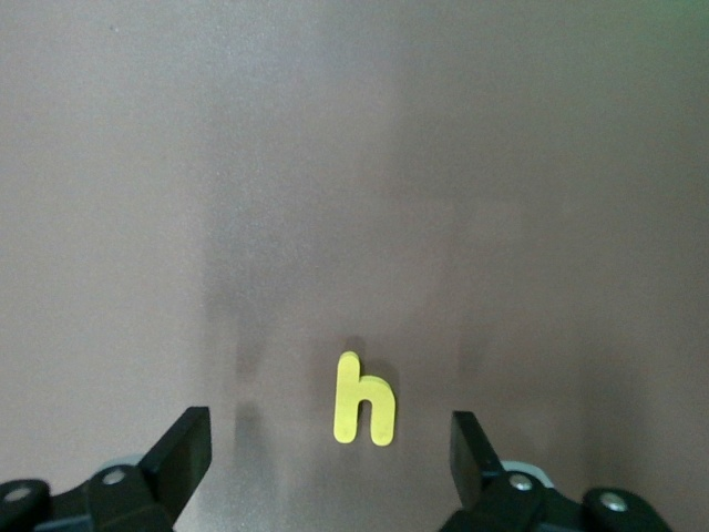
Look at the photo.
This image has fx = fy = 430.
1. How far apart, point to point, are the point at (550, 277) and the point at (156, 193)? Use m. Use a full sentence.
The actual distance between the point at (550, 277) and the point at (156, 193) is close to 0.16 metres.
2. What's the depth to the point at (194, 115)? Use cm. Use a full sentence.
The point at (194, 115) sits 17 centimetres from the camera.
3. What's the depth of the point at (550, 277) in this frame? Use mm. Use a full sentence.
Looking through the camera, the point at (550, 277) is about 170 millimetres away.
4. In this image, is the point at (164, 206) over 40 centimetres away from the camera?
No
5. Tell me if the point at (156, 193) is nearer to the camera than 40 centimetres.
Yes
